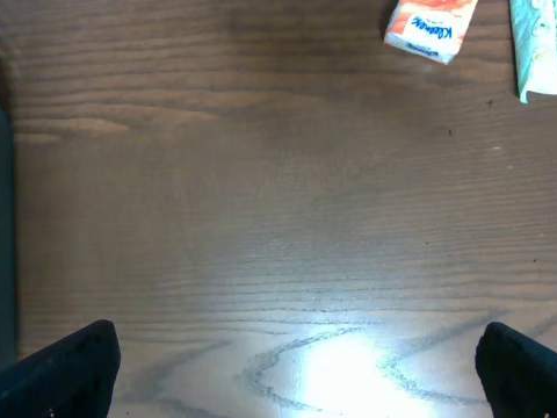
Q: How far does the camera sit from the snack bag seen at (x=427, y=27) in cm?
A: about 26.6 cm
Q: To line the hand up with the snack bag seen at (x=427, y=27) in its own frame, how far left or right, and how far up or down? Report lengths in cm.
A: right 9.4 cm, up 7.2 cm
